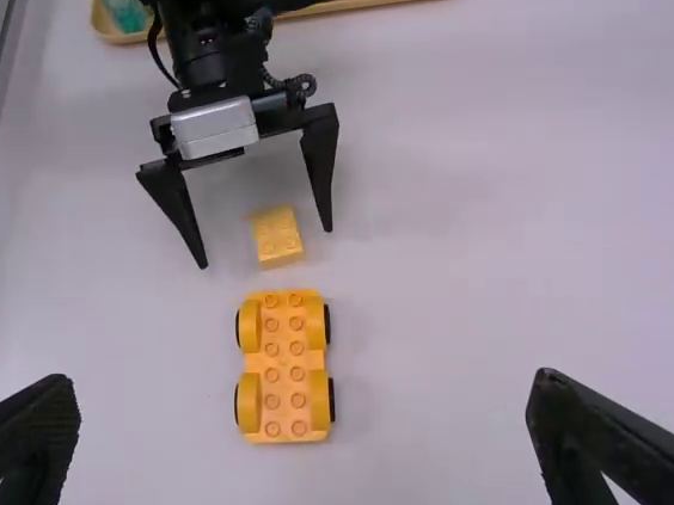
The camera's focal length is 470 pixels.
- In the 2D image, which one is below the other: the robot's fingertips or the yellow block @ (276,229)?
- the robot's fingertips
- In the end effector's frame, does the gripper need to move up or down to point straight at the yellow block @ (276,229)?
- down
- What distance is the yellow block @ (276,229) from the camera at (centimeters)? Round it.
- 34 cm
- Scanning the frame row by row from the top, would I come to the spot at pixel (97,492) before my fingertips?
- no
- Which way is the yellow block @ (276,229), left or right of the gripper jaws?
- left
